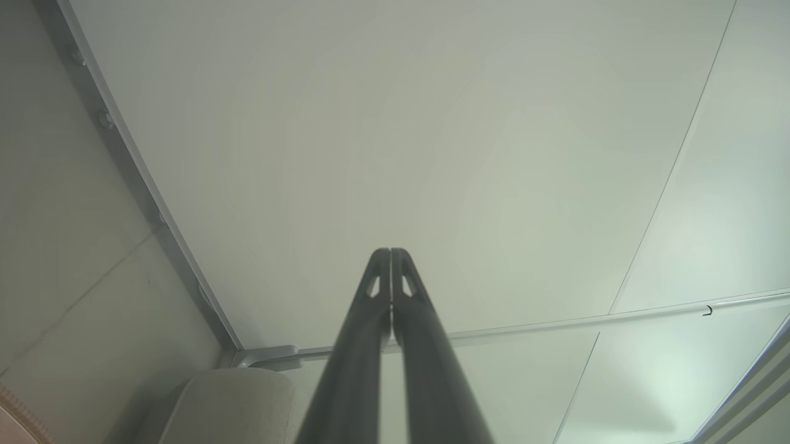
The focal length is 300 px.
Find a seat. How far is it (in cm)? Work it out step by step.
Pixel: (234, 404)
Opposite edges: (174, 405), (292, 405)
Size in pixels = 292 - 174 = 118 px
Real size ≈ 22.5 cm
Depth = focal length · real size / size in pixels = 300 · 22.5 / 118 = 57.2 cm
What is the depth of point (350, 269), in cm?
79.5
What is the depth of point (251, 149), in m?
0.603
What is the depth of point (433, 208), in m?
0.709
